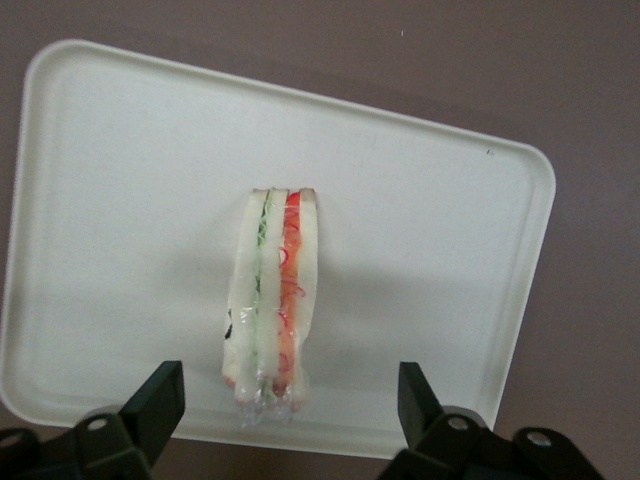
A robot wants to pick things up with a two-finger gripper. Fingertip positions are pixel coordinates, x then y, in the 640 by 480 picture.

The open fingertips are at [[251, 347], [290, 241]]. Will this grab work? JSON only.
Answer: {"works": false, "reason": "too_narrow"}

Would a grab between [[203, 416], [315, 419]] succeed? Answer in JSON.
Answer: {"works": false, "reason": "slips"}

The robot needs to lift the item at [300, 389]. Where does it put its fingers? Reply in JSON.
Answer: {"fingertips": [[212, 291], [327, 299]]}

